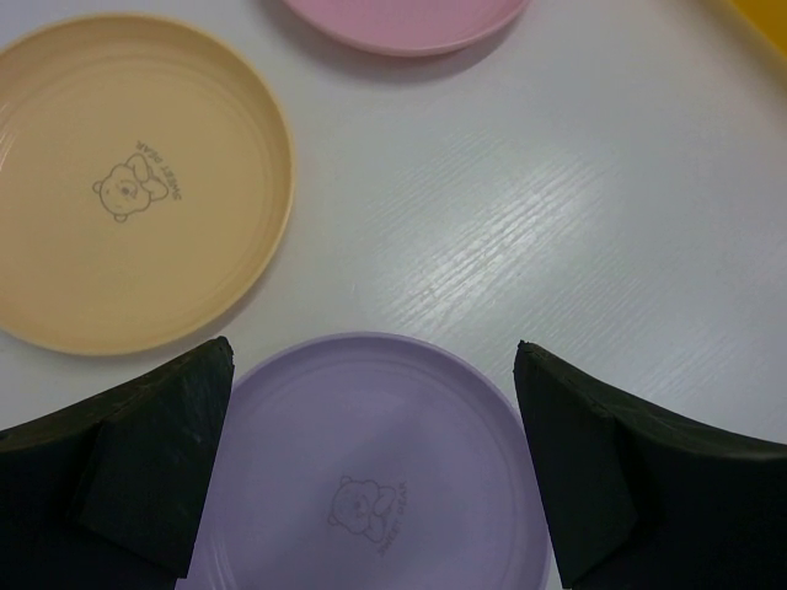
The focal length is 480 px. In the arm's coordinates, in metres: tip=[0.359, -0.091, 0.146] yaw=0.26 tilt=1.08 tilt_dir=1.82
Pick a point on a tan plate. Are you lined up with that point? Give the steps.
Tan plate: at (145, 148)
Where the gripper would land, going straight down: (381, 375)
Error right in the picture ≈ -0.142 m
Error up in the picture ≈ 0.136 m
Picture right, in the arm's axes = (cos(yaw), sin(yaw)) = (cos(0.26), sin(0.26)) = (0.966, 0.257)
Picture up, in the arm's axes = (-sin(yaw), cos(yaw)) = (-0.257, 0.966)
Move = error right × picture right + error up × picture up = -0.142 × (0.966, 0.257) + 0.136 × (-0.257, 0.966) = (-0.172, 0.095) m
Goal = tip + move = (0.359, -0.091) + (-0.172, 0.095) = (0.187, 0.004) m
Distance to move = √((-0.172)² + 0.095²) = 0.196 m
Lined up (within 0.02 m)? 0.196 ≥ 0.02, so no
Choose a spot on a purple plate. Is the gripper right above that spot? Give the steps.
Purple plate: at (373, 467)
Where the gripper would land, going straight down: (381, 375)
Error right in the picture ≈ -0.005 m
Error up in the picture ≈ -0.050 m
Picture right, in the arm's axes = (cos(yaw), sin(yaw)) = (cos(0.26), sin(0.26)) = (0.966, 0.257)
Picture up, in the arm's axes = (-sin(yaw), cos(yaw)) = (-0.257, 0.966)
Move = error right × picture right + error up × picture up = -0.005 × (0.966, 0.257) + (-0.050) × (-0.257, 0.966) = (0.008, -0.050) m
Goal = tip + move = (0.359, -0.091) + (0.008, -0.050) = (0.367, -0.141) m
Distance to move = √(0.008² + (-0.050)²) = 0.051 m
Lined up (within 0.02 m)? 0.051 ≥ 0.02, so no
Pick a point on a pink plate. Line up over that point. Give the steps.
Pink plate: at (391, 27)
Where the gripper would land, going straight down: (381, 375)
Error right in the picture ≈ 0.007 m
Error up in the picture ≈ 0.222 m
Picture right, in the arm's axes = (cos(yaw), sin(yaw)) = (cos(0.26), sin(0.26)) = (0.966, 0.257)
Picture up, in the arm's axes = (-sin(yaw), cos(yaw)) = (-0.257, 0.966)
Move = error right × picture right + error up × picture up = 0.007 × (0.966, 0.257) + 0.222 × (-0.257, 0.966) = (-0.050, 0.216) m
Goal = tip + move = (0.359, -0.091) + (-0.050, 0.216) = (0.309, 0.125) m
Distance to move = √((-0.050)² + 0.216²) = 0.222 m
Lined up to begin with (within 0.02 m)? 0.222 ≥ 0.02, so no
